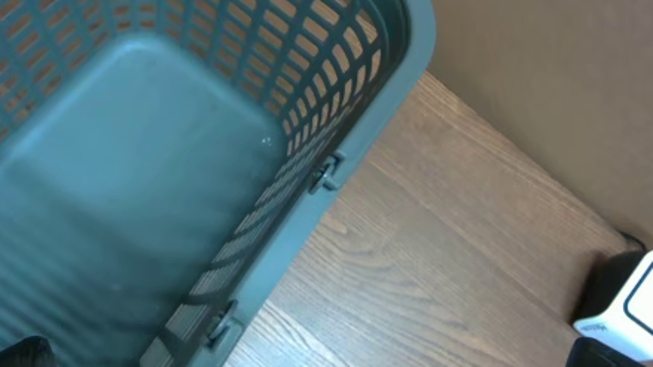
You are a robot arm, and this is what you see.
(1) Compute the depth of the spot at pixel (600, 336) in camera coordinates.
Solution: 0.608 metres, roughly.
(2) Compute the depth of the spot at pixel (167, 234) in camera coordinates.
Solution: 0.488 metres, roughly.
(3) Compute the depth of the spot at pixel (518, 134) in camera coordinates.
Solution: 0.680 metres, roughly.
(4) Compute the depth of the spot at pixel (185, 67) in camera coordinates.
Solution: 0.543 metres, roughly.
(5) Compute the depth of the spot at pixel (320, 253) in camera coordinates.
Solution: 0.557 metres, roughly.
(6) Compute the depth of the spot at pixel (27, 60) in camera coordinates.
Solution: 0.418 metres, roughly.
